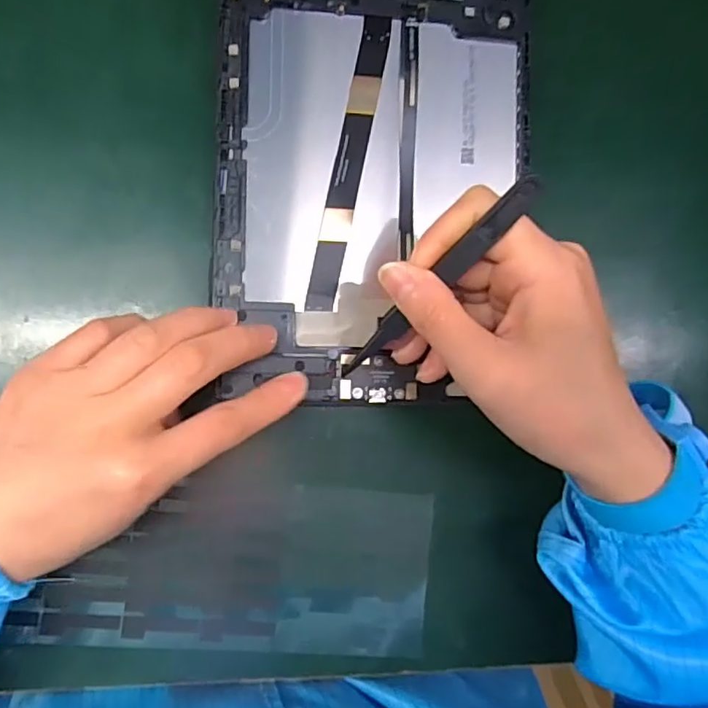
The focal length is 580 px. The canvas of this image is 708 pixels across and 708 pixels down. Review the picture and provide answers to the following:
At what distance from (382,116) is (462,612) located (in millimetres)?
250

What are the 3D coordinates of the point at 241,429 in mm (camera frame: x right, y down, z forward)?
(-46, 31, 236)

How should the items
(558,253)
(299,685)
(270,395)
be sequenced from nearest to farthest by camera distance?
1. (558,253)
2. (270,395)
3. (299,685)

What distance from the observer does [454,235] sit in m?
0.227

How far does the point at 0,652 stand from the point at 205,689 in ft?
0.318

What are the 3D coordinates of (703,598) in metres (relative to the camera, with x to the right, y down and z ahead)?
(0.134, 0.094, 0.239)

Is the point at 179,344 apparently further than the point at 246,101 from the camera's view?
No

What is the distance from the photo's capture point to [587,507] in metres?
0.272

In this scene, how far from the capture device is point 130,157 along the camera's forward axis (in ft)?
0.886

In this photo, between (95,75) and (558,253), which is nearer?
(558,253)

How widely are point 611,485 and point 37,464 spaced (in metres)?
0.218

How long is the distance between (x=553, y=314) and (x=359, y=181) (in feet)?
0.377

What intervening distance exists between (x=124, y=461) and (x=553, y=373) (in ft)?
0.523

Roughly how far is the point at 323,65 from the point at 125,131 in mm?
100

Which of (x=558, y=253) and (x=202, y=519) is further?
(x=202, y=519)

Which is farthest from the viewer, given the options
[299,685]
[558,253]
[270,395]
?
[299,685]

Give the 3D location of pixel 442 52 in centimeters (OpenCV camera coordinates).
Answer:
(4.3, -14.6, 28.5)

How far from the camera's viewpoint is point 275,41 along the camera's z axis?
0.880 feet

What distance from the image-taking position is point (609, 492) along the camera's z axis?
23.6cm

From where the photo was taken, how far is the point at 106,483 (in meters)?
0.207

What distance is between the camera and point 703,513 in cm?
24.4

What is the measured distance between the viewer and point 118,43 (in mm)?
270

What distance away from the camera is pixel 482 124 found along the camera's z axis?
0.291m
